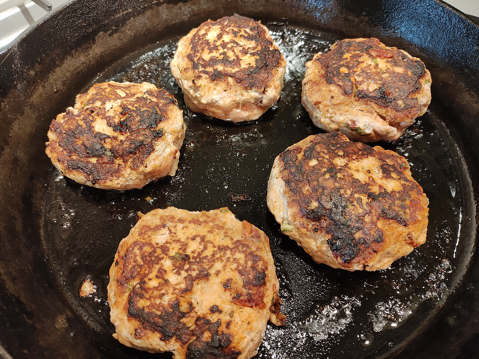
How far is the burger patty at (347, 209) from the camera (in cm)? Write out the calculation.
Endpoints: (266, 201), (428, 201)
True span ~ 9.0 cm
Apparent span = 428 - 266 = 162 px
Focal length ~ 350 px
Depth = focal length * true span / apparent span = 350 * 9.0 / 162 = 19.4 cm
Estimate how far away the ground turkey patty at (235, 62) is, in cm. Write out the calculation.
Endpoints: (170, 66), (285, 66)
True span ~ 8.2 cm
Apparent span = 285 - 170 = 115 px
Depth = focal length * true span / apparent span = 350 * 8.2 / 115 = 25.0 cm
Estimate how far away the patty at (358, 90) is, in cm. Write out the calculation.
Endpoints: (301, 90), (430, 90)
True span ~ 9.1 cm
Apparent span = 430 - 301 = 129 px
Depth = focal length * true span / apparent span = 350 * 9.1 / 129 = 24.7 cm
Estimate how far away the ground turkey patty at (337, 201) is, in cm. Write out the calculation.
Endpoints: (266, 202), (428, 202)
True span ~ 9.0 cm
Apparent span = 428 - 266 = 162 px
Depth = focal length * true span / apparent span = 350 * 9.0 / 162 = 19.4 cm
